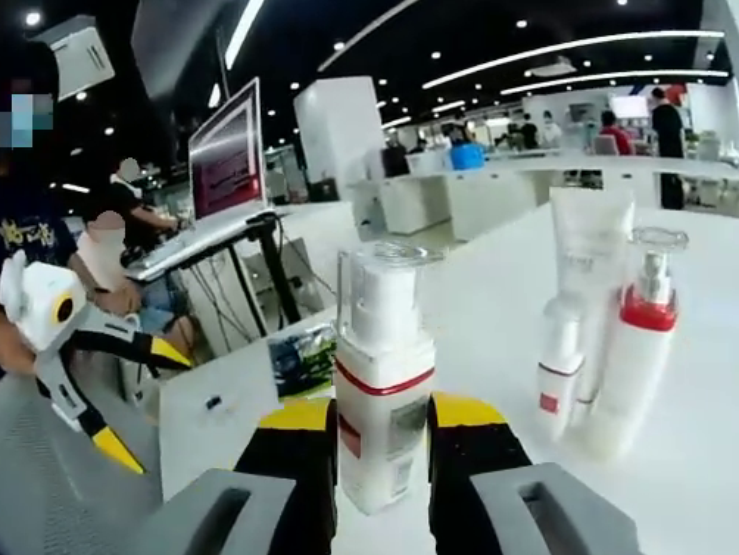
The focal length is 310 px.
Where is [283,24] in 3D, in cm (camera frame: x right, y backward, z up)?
(-97.7, -246.9, 273.3)

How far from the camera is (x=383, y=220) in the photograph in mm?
4282

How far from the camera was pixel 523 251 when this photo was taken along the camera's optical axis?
1.935ft

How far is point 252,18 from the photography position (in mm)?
1860

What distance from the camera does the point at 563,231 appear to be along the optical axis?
166 mm

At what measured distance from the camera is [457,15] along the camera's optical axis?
2.67 meters

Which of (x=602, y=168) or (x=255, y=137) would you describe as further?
(x=602, y=168)

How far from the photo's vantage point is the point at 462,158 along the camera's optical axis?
2.86 m

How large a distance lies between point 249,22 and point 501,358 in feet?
10.08

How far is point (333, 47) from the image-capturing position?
3.30 meters

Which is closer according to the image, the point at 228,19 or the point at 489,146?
the point at 228,19

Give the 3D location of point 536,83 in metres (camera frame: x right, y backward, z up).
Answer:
(3.140, -4.425, 3.648)

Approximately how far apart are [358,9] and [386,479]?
148.64 inches

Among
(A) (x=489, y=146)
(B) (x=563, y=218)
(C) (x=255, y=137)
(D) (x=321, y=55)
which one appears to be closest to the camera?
(B) (x=563, y=218)

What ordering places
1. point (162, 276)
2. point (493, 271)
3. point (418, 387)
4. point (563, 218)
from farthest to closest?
point (493, 271), point (162, 276), point (563, 218), point (418, 387)

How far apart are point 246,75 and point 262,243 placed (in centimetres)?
418.2

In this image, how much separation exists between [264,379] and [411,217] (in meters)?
3.56

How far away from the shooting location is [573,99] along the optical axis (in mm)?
4026

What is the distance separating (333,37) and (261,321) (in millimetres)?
3496

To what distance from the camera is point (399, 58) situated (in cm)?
389.2

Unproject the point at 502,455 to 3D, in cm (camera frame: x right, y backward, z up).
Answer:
(3.6, -7.1, -5.0)

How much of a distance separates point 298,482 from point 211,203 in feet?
2.22
